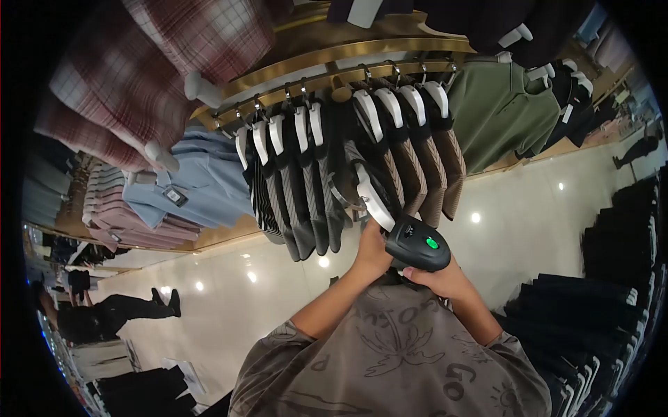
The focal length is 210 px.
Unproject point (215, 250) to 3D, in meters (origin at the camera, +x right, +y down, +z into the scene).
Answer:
(-1.109, 0.292, 1.487)

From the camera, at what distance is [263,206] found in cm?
53.9

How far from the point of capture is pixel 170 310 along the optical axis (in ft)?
4.767

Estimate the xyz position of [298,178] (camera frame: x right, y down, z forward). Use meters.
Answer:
(-0.127, -0.092, 0.510)

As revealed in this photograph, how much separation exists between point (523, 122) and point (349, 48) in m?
0.678

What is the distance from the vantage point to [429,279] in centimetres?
28.6

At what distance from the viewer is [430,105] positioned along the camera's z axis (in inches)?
20.92

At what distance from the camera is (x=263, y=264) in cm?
159.2

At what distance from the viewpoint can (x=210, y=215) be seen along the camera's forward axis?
85.1cm

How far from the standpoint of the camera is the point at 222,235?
1.449 metres

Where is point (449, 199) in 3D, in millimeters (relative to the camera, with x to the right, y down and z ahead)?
(312, -52, 622)

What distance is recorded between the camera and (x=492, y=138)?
0.684 m

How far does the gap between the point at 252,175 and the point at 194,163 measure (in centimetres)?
16.8

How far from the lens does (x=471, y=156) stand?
853mm

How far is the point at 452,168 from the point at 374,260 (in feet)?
1.272

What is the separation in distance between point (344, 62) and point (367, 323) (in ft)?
2.554
